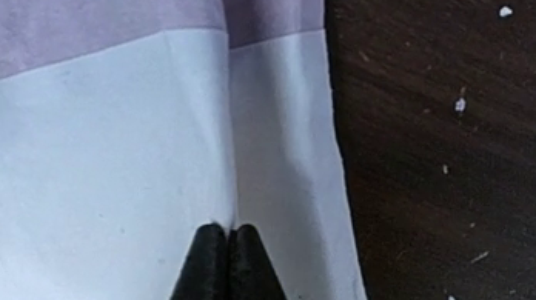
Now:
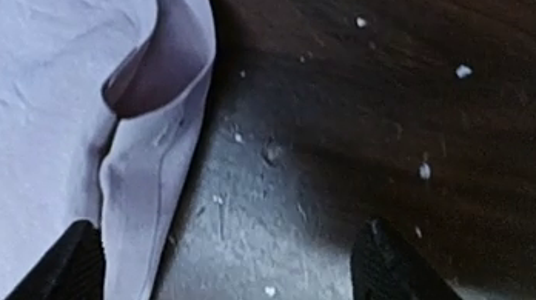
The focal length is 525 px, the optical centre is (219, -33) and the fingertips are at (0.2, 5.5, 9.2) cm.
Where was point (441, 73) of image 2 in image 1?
[486, 9]
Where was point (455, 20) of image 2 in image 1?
out of view
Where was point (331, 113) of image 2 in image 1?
[377, 32]
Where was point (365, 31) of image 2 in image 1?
out of view
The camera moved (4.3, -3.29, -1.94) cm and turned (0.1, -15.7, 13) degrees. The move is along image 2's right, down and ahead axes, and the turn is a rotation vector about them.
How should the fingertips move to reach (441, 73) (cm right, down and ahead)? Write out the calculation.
In image 1: (486, 9)
Lens distortion: significant, but it mostly cancels in the depth
Corrected for the turn = (486, 9) rotated by (-0.1, 15.7, -13) degrees = (705, -74)
Parallax in x = 705 - 441 = 264 px
Pixels from centre = 705 - 219 = 486 px
Depth = (focal length * move right - pixels from centre * move ahead) / parallax = (525 * 4.3 - 486 * (-1.94)) / 264 = (2257.5 - (-942.84)) / 264 = 3200.34 / 264 = 12.1 cm
Right of the camera: about 5.5 cm
Down from the camera: about 2.6 cm
Offset = (right, down, depth) - fingertips = (5.5, 2.6, 12.1) - (0.2, 5.5, 9.2) = (5.3, -2.9, 2.9) cm
Is that point where the fingertips would close? no
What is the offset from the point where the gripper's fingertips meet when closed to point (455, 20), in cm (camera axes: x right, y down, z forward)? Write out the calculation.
In image 1: out of view, so can't triangulate
Estimated depth: about 11.5 cm
Right of the camera: about 5.6 cm
Down from the camera: about 1.3 cm
Offset = (right, down, depth) - fingertips = (5.6, 1.3, 11.5) - (0.2, 5.5, 9.2) = (5.4, -4.2, 2.3) cm
Is that point where the fingertips would close? no
